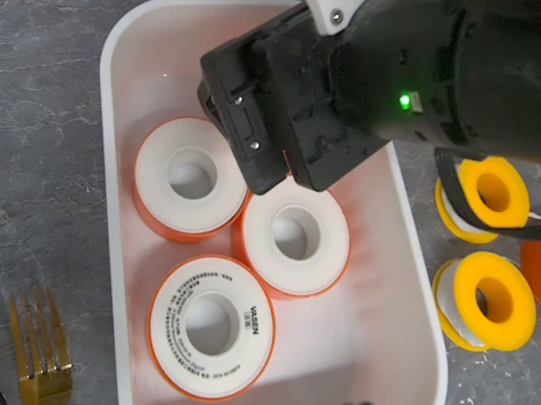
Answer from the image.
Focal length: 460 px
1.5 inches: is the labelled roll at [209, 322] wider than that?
yep
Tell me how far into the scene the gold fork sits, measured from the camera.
about 10 inches
